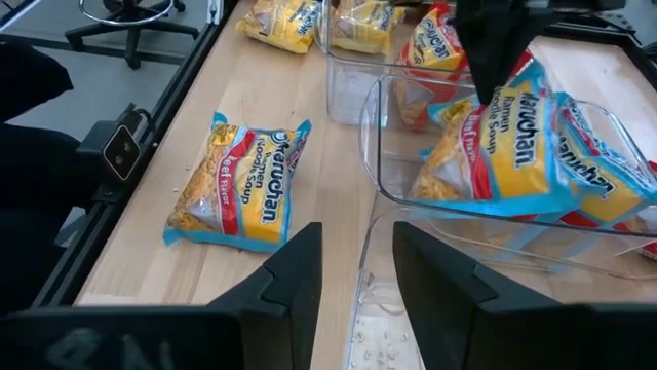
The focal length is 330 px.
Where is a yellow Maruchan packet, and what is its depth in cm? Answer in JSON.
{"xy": [233, 206], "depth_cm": 29.7}
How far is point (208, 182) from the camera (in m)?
0.31
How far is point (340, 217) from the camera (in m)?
0.35
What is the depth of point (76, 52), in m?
1.82
